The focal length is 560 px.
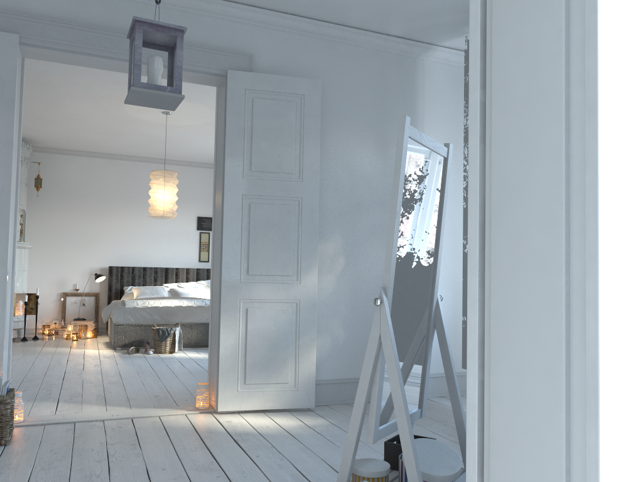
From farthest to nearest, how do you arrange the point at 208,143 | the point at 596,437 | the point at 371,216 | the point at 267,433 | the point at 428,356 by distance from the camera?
the point at 208,143, the point at 371,216, the point at 267,433, the point at 428,356, the point at 596,437

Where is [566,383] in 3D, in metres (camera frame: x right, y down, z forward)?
(0.46, 0.25, 1.05)

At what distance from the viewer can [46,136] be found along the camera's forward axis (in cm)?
775

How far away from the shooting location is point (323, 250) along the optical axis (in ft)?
13.6

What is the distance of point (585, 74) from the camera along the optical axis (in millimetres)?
1033

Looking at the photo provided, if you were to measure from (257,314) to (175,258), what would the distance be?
573 cm

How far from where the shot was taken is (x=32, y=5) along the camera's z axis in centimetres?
344

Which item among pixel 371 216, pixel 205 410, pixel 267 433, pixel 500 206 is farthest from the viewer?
pixel 371 216

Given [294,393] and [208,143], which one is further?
[208,143]

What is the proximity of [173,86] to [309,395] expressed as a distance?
90.8 inches

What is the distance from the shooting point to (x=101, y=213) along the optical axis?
8773 mm

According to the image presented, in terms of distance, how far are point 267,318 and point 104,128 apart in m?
4.72

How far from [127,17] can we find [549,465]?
3.66 metres

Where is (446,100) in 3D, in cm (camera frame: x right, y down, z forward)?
(104, -125, 462)

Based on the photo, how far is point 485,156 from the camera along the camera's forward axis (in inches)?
52.0

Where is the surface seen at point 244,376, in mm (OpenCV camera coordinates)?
(-522, 854, 3780)

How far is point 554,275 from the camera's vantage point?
108 cm

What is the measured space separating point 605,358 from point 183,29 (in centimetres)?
220

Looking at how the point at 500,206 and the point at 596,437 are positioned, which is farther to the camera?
the point at 500,206

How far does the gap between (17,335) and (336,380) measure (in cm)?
577

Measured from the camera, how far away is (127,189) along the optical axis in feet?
29.3

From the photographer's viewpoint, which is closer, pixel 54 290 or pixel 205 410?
pixel 205 410

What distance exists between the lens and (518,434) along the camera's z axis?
1153mm
